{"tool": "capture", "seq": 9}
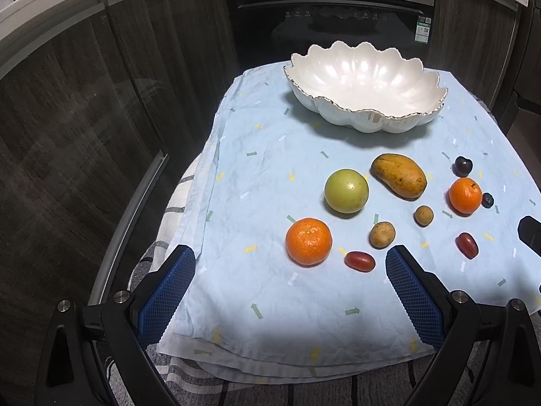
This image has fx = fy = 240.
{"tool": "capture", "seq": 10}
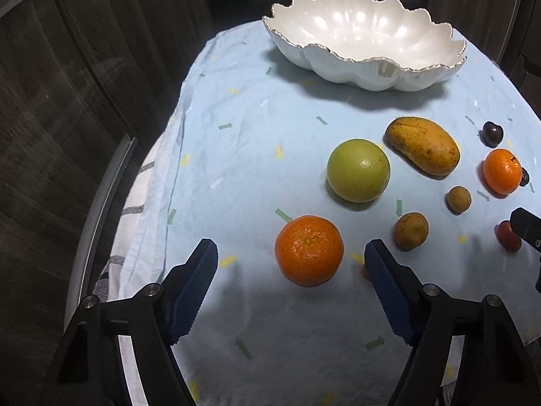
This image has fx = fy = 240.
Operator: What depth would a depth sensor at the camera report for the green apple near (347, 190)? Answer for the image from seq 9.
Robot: ~0.237m
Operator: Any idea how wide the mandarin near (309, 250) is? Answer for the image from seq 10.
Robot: ~0.043m
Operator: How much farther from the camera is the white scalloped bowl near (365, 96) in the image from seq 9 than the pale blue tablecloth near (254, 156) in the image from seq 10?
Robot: 0.194m
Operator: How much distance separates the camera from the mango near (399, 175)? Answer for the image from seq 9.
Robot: ~0.259m
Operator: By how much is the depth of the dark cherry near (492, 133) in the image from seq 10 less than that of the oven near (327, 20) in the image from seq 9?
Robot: 0.352m
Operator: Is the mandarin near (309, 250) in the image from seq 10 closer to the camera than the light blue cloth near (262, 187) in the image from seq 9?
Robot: yes
